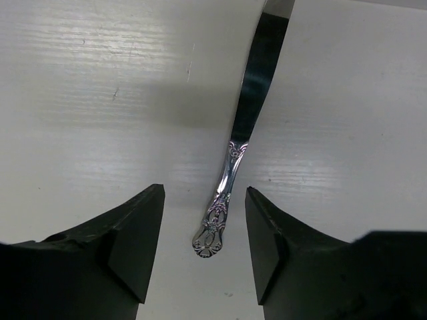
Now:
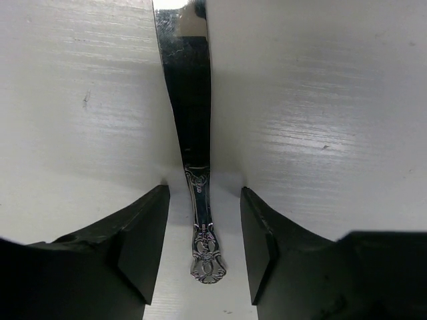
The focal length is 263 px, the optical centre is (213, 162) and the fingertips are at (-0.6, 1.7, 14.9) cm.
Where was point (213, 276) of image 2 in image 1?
[210, 249]
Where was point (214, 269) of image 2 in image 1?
[214, 241]
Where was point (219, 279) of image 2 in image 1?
[213, 254]
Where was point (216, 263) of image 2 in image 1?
[217, 236]
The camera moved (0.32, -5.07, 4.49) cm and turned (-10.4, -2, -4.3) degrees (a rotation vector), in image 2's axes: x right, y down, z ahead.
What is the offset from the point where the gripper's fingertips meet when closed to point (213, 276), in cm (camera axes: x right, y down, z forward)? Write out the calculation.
Same point in image 1: (210, 249)
Lens distortion: small
Without the rotation = (210, 249) rotated by (10.4, 2, 4.3) degrees = (215, 198)
Parallax in y = 198 - 276 = -78 px
Pixels from centre = 198 - 162 = 36 px
Depth = (focal length · move down - pixels from centre · move ahead) / parallax = (263 · (-5.07) - 36 · 4.49) / (-78) = (-1333.41 - 161.64) / (-78) = -1495.05 / (-78) = 19.2 cm
Right of the camera = (x - centre x) · depth / focal length = (213 - 213) · 19.2 / 263 = 0.0 cm
Down from the camera = (y - centre y) · depth / focal length = (276 - 162) · 19.2 / 263 = 8.3 cm
From the fingertips = (right, down, depth) - fingertips = (0.0, 8.3, 19.2) - (-0.6, 1.7, 14.9) = (0.6, 6.6, 4.3) cm
Between the fingers? no
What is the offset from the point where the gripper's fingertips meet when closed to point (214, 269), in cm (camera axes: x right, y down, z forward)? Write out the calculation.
Same point in image 1: (214, 241)
Lens distortion: small
Without the rotation = (214, 241) rotated by (10.4, 2, 4.3) degrees = (219, 191)
Parallax in y = 191 - 269 = -78 px
Pixels from centre = 191 - 162 = 29 px
Depth = (focal length · move down - pixels from centre · move ahead) / parallax = (263 · (-5.07) - 29 · 4.49) / (-78) = (-1333.41 - 130.21) / (-78) = -1463.62 / (-78) = 18.8 cm
Right of the camera = (x - centre x) · depth / focal length = (214 - 213) · 18.8 / 263 = 0.1 cm
Down from the camera = (y - centre y) · depth / focal length = (269 - 162) · 18.8 / 263 = 7.6 cm
From the fingertips = (right, down, depth) - fingertips = (0.1, 7.6, 18.8) - (-0.6, 1.7, 14.9) = (0.7, 5.9, 3.9) cm
Between the fingers? no
